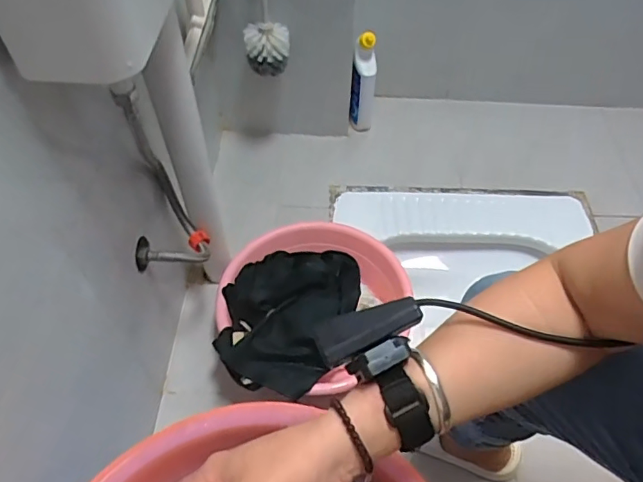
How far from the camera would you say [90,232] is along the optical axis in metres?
0.591

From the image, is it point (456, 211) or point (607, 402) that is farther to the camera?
point (456, 211)

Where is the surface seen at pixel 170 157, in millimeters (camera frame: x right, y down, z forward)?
(-208, -115, 735)

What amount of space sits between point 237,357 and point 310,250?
0.812ft

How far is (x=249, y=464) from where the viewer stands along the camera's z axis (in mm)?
304

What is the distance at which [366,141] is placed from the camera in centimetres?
120.1

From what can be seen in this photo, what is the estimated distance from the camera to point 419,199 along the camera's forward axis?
105.3cm

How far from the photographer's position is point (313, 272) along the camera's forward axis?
77.6 cm

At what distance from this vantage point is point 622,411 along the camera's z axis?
1.258 ft

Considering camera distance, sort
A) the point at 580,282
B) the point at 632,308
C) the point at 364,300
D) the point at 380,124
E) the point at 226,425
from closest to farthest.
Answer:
the point at 632,308
the point at 580,282
the point at 226,425
the point at 364,300
the point at 380,124

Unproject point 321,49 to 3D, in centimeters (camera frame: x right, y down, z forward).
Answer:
(0.0, -37.8, 102.4)

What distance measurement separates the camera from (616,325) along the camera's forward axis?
314 millimetres

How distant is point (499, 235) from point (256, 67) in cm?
56.8

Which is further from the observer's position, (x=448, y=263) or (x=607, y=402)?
(x=448, y=263)

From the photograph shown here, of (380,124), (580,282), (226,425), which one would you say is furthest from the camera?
(380,124)

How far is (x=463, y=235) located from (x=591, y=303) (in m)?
0.712

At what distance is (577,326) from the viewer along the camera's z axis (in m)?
0.328

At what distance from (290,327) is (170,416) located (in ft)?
0.778

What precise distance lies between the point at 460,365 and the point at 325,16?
826mm

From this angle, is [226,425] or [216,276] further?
[216,276]

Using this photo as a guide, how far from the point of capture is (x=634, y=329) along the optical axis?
0.306 metres

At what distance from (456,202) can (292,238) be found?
0.376 m

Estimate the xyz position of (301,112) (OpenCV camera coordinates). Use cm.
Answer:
(-4.2, -27.7, 111.8)
